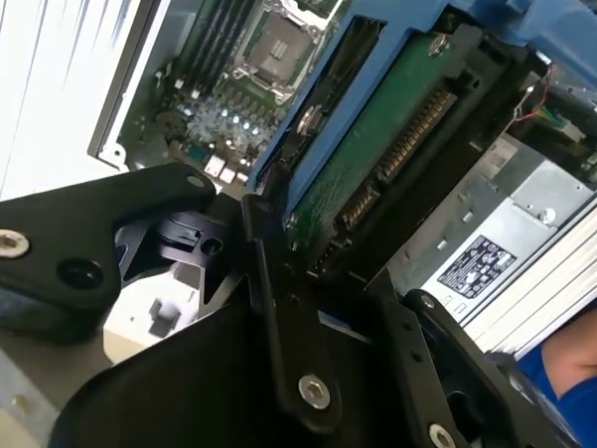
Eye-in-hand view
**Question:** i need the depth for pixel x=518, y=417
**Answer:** approximately 8.9 cm

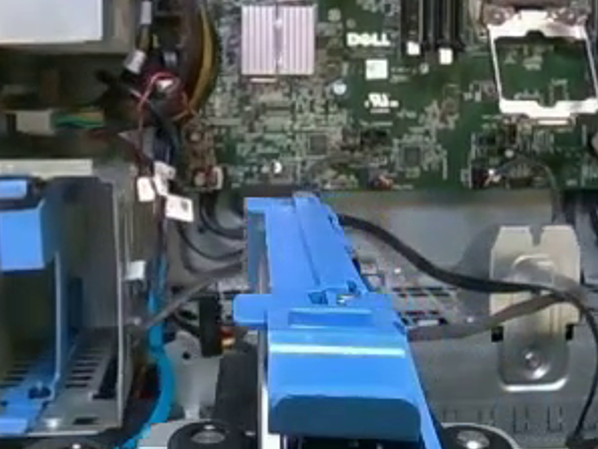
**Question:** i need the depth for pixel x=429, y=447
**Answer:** approximately 10.5 cm

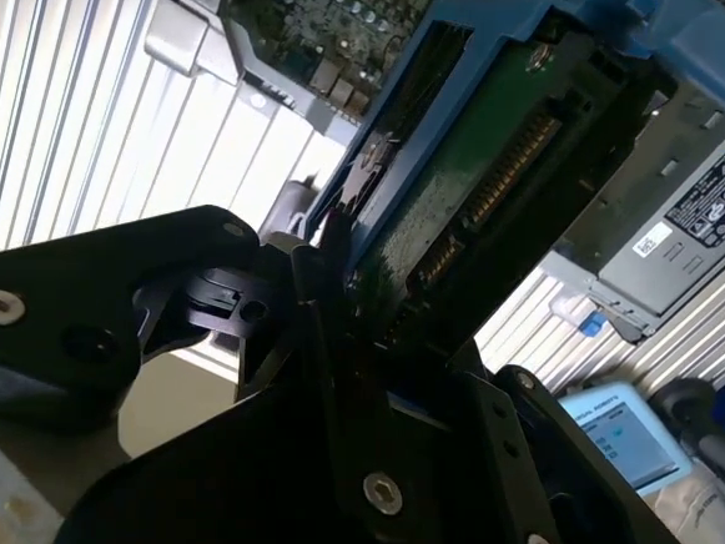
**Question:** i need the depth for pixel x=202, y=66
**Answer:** approximately 30.5 cm

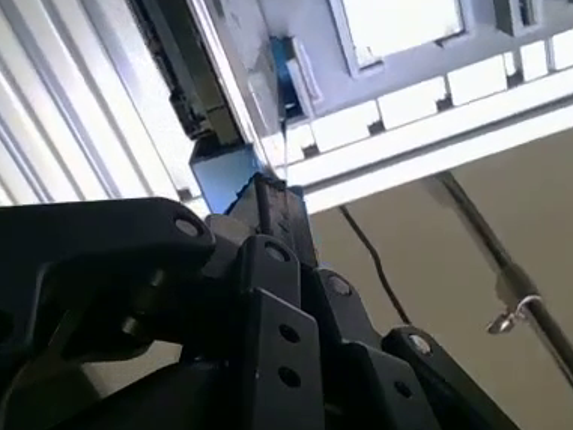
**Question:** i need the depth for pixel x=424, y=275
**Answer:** approximately 139.6 cm

